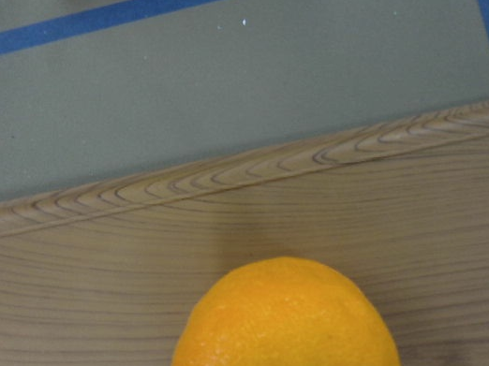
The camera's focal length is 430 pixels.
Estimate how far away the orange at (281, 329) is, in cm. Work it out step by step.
Physical size ≈ 6.5 cm
Edge pixels: (185, 329), (387, 329)
Size in pixels = 387 − 185 = 202 px
Distance = focal length × physical size ÷ size in pixels = 430 × 6.5 ÷ 202 = 13.8 cm
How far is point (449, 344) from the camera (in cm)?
17.0
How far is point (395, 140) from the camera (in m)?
0.174
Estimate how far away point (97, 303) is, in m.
0.170
